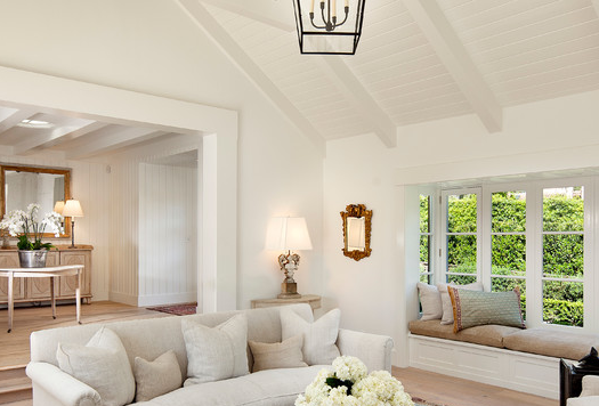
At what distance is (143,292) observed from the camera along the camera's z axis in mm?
8478

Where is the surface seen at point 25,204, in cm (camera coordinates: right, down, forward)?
(-408, 5, 860)

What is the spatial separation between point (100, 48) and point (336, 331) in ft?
10.2

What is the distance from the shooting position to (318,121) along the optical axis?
6.25 metres

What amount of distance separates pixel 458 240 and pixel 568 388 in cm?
261

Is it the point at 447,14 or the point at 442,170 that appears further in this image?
the point at 442,170

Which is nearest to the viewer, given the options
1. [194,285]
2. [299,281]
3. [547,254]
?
[547,254]

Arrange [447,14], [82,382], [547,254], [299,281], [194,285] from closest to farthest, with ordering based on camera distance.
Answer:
[82,382] → [447,14] → [547,254] → [299,281] → [194,285]

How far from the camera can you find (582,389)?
3.37 metres

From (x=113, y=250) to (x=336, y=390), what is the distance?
7.55 metres

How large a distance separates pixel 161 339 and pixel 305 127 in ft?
11.2

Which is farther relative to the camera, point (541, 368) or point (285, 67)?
point (285, 67)

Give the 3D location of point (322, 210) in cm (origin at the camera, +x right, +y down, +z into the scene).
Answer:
(28, 10, 651)

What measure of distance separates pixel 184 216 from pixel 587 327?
6.20 metres

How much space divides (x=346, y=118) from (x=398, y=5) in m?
1.69

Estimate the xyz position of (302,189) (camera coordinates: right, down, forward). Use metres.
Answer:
(0.05, -0.14, 6.33)

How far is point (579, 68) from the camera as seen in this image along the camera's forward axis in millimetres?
4217

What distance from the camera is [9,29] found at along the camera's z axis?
4.52 m

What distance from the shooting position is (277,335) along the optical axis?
4.13 metres

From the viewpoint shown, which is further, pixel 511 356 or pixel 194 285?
pixel 194 285

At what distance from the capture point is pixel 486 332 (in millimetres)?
5049

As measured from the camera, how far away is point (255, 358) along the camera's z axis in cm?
384

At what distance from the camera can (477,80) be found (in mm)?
4588
